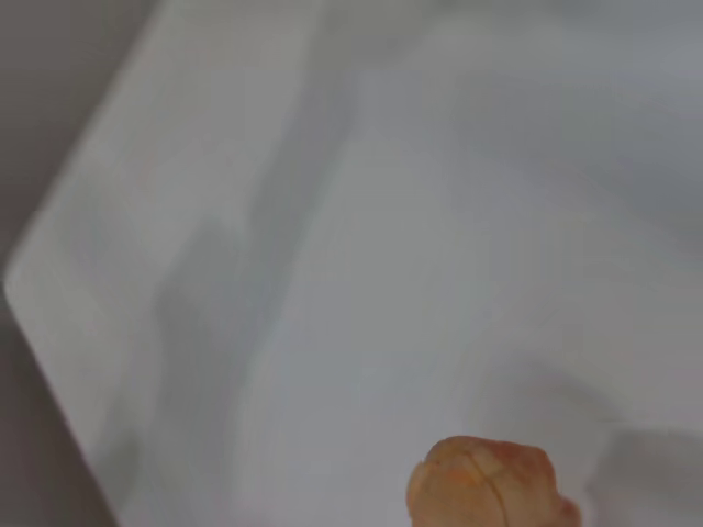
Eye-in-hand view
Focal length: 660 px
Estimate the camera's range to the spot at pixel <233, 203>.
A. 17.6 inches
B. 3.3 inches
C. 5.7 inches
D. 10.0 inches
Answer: A
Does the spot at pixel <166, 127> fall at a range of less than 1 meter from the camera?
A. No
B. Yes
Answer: B
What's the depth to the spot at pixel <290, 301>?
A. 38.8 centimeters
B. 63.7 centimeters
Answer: A
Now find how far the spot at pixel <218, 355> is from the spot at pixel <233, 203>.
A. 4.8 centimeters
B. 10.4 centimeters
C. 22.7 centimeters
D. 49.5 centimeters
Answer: B
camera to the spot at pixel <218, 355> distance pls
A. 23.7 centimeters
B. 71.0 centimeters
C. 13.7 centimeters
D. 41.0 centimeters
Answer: D
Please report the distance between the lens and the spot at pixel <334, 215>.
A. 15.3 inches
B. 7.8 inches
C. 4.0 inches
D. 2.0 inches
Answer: A
